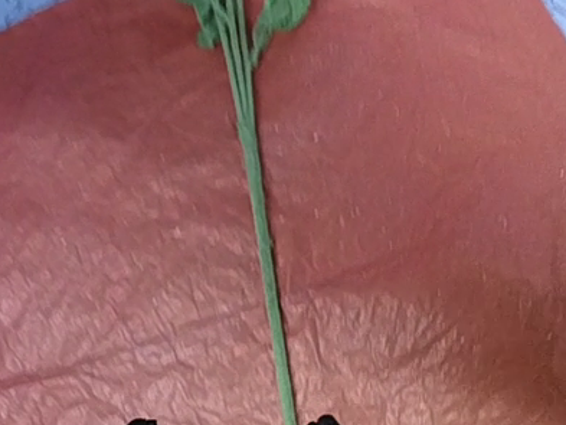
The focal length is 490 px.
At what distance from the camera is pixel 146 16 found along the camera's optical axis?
30.7 centimetres

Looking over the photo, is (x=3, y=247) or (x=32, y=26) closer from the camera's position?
(x=3, y=247)

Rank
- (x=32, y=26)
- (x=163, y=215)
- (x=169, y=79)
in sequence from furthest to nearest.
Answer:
(x=32, y=26) → (x=169, y=79) → (x=163, y=215)

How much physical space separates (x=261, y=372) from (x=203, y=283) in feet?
0.185

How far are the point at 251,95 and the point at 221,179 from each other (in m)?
0.052

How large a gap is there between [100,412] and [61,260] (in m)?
0.093

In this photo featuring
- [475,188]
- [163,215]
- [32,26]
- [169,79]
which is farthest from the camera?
[32,26]

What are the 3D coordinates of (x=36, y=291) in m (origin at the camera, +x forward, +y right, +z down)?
(0.267, -0.147, 0.049)

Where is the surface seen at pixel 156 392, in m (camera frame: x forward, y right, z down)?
(0.246, -0.066, 0.098)

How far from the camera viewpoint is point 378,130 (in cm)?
26.6

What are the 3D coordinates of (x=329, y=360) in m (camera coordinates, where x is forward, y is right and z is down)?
(0.239, 0.024, 0.074)

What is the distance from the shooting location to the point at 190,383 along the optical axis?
245 mm

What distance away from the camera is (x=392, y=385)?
23.1cm

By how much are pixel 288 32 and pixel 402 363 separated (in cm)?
20.1

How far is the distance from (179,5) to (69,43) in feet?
0.277

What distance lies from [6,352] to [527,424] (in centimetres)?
30.0

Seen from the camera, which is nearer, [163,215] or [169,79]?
[163,215]

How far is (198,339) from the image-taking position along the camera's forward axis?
0.823 ft

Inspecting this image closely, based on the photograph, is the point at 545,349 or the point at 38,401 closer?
the point at 545,349

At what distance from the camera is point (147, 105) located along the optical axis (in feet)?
0.946

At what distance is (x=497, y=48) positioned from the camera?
268 millimetres

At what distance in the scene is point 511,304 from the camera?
0.229 meters

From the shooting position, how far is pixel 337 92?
0.274m
